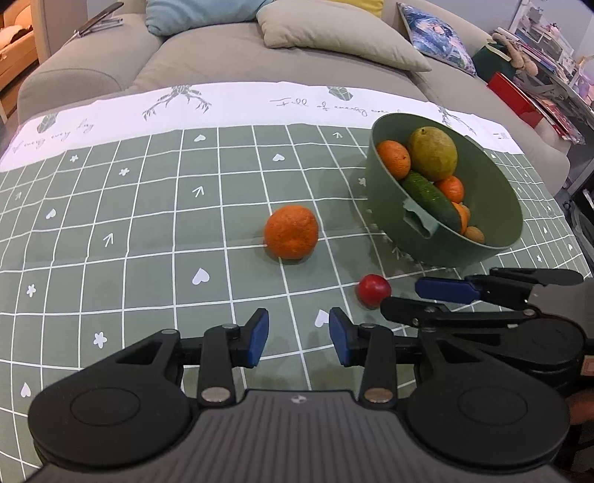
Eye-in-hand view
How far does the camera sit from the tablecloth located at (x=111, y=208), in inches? around 9.6 inches
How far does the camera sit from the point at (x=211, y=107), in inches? around 14.5 inches
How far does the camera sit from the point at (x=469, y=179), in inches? around 12.1 inches
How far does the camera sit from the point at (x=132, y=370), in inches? around 2.4 inches
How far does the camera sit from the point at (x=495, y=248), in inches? around 7.5 inches
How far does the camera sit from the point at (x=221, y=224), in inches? around 10.0 inches
